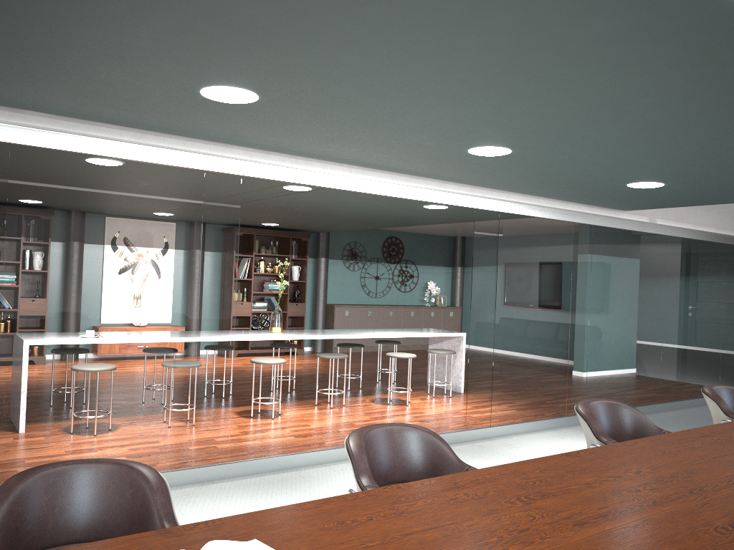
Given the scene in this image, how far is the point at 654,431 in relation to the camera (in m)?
2.83

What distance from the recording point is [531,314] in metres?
5.53

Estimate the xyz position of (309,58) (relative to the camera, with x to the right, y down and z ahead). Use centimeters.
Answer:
(-20, -76, 224)

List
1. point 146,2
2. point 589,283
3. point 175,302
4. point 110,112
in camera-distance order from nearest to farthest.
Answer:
point 146,2 → point 110,112 → point 175,302 → point 589,283

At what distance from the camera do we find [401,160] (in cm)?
403

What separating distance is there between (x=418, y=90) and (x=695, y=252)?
225 inches

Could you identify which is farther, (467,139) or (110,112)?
(467,139)

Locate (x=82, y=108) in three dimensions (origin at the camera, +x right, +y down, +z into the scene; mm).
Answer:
(-1380, -807, 3079)

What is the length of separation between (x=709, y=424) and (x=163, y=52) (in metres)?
6.11

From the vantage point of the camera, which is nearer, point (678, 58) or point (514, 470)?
point (514, 470)

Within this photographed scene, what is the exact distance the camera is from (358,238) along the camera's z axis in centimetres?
1155

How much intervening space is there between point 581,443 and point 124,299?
12.3 ft

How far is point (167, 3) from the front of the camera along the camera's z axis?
1.83 m

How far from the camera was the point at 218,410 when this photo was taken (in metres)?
3.90

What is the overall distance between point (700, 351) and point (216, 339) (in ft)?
18.9

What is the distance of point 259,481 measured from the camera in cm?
389

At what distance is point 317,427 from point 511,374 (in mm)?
1701

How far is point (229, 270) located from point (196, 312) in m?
0.33

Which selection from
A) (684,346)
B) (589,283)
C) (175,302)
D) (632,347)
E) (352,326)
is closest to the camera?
(175,302)

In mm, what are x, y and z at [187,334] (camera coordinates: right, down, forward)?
(-1066, 351, 3773)

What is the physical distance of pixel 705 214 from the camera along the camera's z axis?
23.1 ft

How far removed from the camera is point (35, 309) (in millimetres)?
3305

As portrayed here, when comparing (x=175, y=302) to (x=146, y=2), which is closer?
(x=146, y=2)
